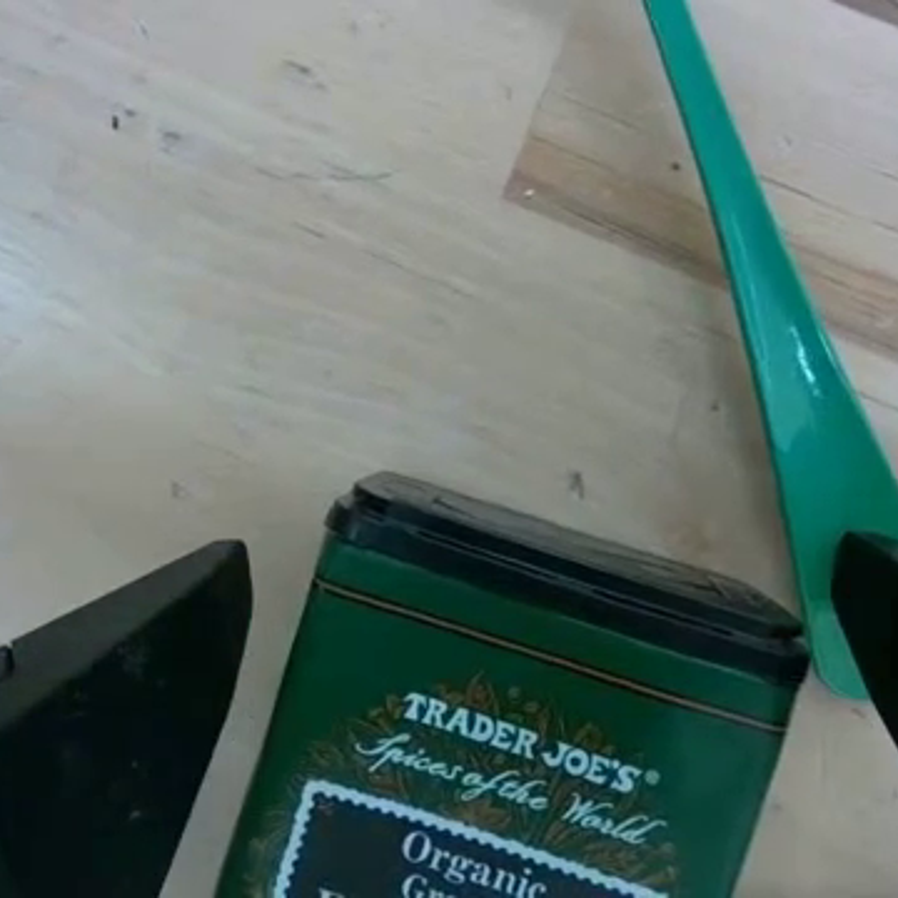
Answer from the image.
[request] If this photo were rotated 90 degrees clockwise, would the green spoon at pixel (786, 375) end up nearer the top or bottom?
[reply] bottom
[request] To get rid of the green spoon at pixel (786, 375) with a single half-width crop, which side should I cut away, right or left?
[reply] right
